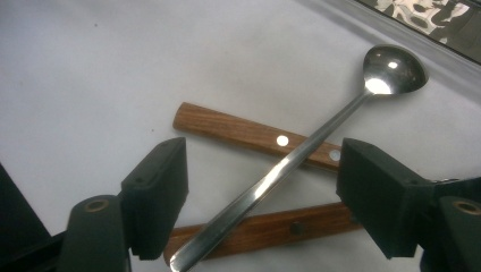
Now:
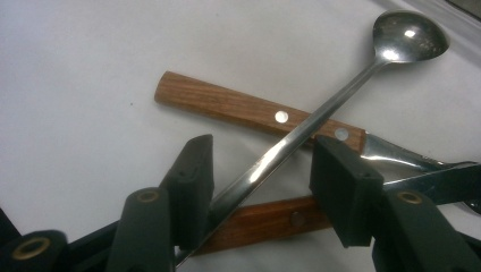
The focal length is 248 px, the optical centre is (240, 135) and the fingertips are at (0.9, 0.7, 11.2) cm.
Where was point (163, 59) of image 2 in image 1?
[180, 92]
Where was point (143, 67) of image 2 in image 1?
[163, 99]
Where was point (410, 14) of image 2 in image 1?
[392, 48]
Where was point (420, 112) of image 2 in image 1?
[408, 135]
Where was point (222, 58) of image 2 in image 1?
[231, 90]
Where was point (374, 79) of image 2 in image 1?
[365, 106]
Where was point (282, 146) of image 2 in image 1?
[283, 165]
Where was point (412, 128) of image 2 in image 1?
[401, 149]
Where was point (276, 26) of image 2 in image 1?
[277, 61]
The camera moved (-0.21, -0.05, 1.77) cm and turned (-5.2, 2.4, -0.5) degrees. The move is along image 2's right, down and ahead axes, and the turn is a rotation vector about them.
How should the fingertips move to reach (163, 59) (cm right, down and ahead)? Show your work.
Match in image 1: (180, 92)
Lens distortion: small
Without the rotation = (180, 92) rotated by (5.2, -2.4, 0.5) degrees = (168, 67)
Parallax in y = 67 - 59 = 8 px, too small to triangulate
Estimated depth ≈ 13.3 cm
Right of the camera = (x - centre x) · depth / focal length = (163 - 240) · 13.3 / 248 = -4.1 cm
Down from the camera = (y - centre y) · depth / focal length = (59 - 135) · 13.3 / 248 = -4.1 cm
From the fingertips = (right, down, depth) - fingertips = (-4.1, -4.1, 13.3) - (0.9, 0.7, 11.2) = (-5.0, -4.8, 2.1) cm
Would closing now pinch that exact spot? no
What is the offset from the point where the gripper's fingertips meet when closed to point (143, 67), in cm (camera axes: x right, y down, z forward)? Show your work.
Match in image 1: (163, 99)
Lens distortion: small
Without the rotation = (163, 99) rotated by (5.2, -2.4, 0.5) degrees = (150, 74)
Parallax in x = 150 - 143 = 7 px, too small to triangulate
Estimated depth ≈ 13.2 cm
Right of the camera = (x - centre x) · depth / focal length = (143 - 240) · 13.2 / 248 = -5.2 cm
Down from the camera = (y - centre y) · depth / focal length = (67 - 135) · 13.2 / 248 = -3.6 cm
From the fingertips = (right, down, depth) - fingertips = (-5.2, -3.6, 13.2) - (0.9, 0.7, 11.2) = (-6.1, -4.3, 2.0) cm
Would closing now pinch that exact spot? no
